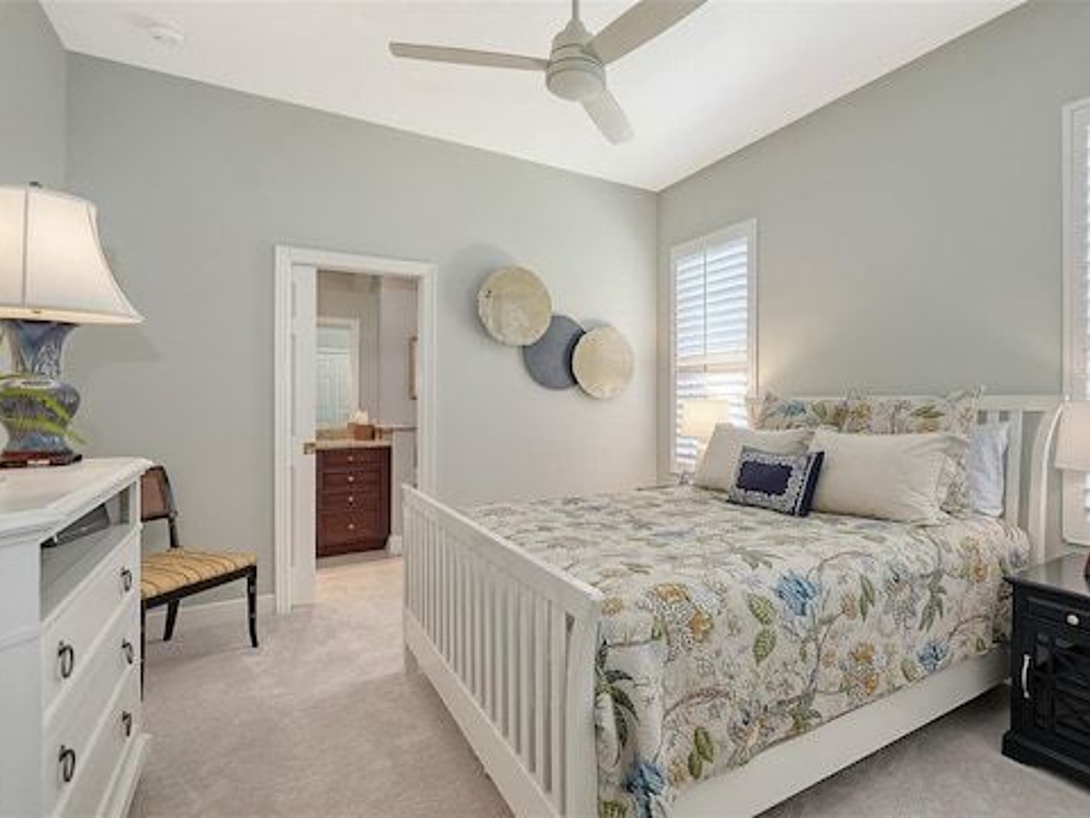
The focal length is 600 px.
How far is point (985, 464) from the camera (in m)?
2.564
